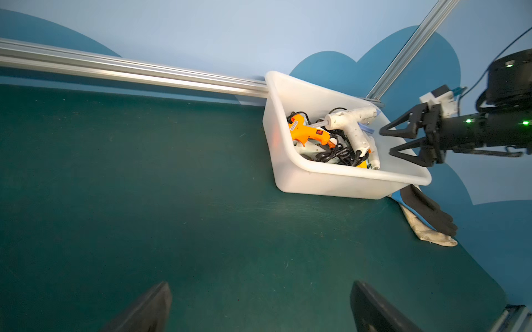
L/R offset from the gripper to the yellow glue gun at (302, 133) (mm): right: 93
approach-axis distance from the fingertips to the yellow glue gun at (302, 133) (mm): 373
